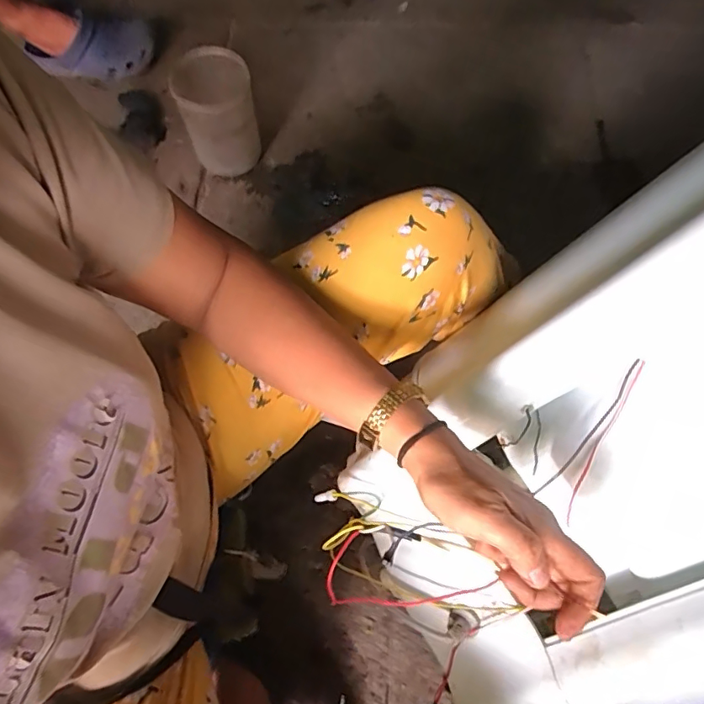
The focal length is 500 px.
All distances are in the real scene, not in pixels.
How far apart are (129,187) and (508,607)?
41.1 cm

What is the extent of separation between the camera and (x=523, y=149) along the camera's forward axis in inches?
39.91

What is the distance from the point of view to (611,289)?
387mm

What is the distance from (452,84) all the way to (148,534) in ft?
3.307

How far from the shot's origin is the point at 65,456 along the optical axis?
0.837 ft

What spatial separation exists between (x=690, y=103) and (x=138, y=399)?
4.036 ft

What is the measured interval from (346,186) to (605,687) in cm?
87.2

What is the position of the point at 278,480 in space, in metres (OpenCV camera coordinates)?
(-0.113, 0.198, 0.776)

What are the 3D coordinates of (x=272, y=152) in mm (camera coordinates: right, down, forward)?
(-160, -402, 1016)

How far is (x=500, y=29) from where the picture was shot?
1.111 m

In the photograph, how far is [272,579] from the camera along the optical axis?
0.726m

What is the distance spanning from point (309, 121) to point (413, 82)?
0.231 m

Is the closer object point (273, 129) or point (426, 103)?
point (426, 103)

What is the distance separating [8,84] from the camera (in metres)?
0.218

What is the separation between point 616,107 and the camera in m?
1.059

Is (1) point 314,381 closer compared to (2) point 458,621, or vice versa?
(1) point 314,381

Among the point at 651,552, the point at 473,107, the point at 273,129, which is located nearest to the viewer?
the point at 651,552

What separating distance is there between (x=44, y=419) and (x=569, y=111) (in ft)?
3.737

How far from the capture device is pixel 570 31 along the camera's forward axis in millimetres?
1147

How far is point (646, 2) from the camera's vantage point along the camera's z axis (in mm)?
1156

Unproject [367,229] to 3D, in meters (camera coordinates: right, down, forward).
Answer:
(0.013, -0.102, 0.420)

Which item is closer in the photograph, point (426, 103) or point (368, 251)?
point (368, 251)

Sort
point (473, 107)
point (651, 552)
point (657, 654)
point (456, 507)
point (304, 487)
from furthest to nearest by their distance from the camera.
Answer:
point (473, 107) > point (304, 487) > point (651, 552) > point (657, 654) > point (456, 507)
